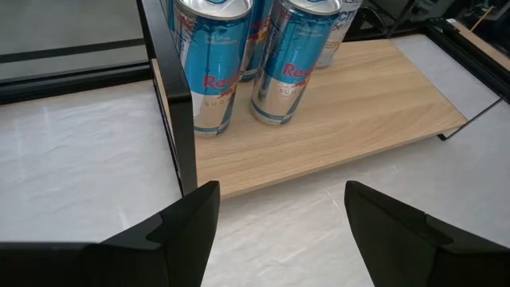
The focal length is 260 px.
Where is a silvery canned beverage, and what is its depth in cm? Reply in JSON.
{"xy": [301, 19], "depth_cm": 18.7}
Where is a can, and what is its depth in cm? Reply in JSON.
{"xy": [347, 15], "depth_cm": 29.3}
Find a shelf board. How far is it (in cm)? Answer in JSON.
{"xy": [372, 108], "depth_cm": 33.8}
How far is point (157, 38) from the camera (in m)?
0.125
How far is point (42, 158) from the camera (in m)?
0.265
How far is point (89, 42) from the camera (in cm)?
150.8
